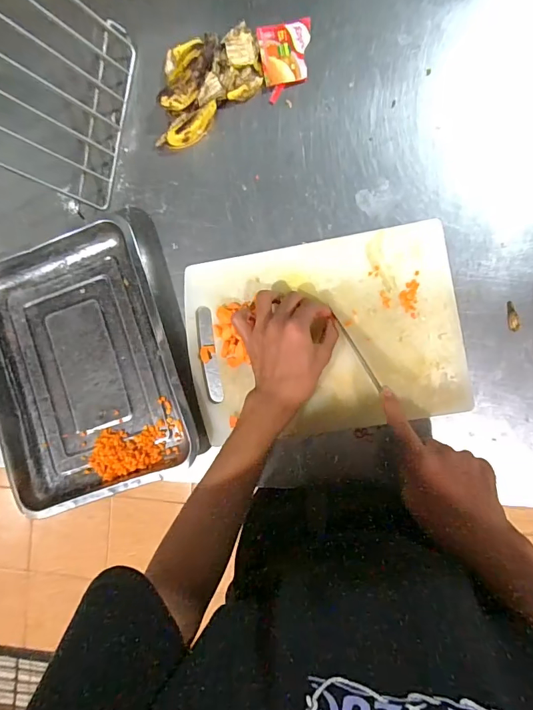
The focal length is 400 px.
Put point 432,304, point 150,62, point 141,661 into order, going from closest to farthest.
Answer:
point 432,304
point 150,62
point 141,661

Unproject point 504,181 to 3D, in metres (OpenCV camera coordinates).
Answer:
(0.297, -0.217, 0.500)

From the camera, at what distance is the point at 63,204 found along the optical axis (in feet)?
1.810

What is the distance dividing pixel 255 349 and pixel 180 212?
22.4 centimetres

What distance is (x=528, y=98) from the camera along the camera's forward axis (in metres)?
0.500

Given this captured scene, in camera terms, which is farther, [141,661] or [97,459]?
[141,661]

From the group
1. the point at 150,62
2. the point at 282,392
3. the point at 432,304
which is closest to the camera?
the point at 282,392

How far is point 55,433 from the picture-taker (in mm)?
548

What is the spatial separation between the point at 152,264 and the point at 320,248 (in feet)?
0.754

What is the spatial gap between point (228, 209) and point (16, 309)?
325mm

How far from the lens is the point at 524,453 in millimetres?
480

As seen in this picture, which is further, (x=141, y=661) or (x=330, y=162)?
(x=141, y=661)

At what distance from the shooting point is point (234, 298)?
0.525m

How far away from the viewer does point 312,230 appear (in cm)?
51.8

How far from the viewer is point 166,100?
51.8cm

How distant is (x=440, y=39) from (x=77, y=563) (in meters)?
1.700

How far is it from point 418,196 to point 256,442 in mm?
365

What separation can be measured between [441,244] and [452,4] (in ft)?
1.001

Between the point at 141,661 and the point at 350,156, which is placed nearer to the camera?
the point at 350,156

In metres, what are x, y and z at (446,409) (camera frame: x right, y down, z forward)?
(0.214, 0.065, 0.478)

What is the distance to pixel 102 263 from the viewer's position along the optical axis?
546mm

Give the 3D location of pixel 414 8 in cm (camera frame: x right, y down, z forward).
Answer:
(18.7, -43.8, 50.7)

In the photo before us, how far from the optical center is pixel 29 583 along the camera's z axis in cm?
141.1
